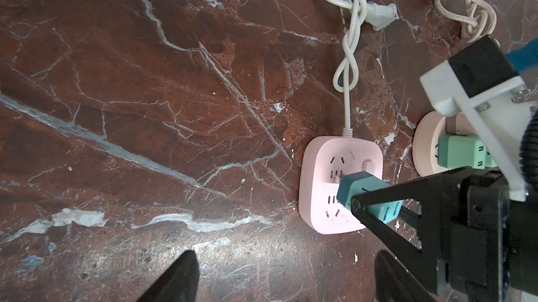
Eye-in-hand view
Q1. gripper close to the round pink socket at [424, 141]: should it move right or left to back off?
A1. left

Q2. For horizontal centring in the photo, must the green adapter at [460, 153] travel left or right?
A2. left

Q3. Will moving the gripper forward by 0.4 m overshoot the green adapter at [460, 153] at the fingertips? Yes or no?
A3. yes

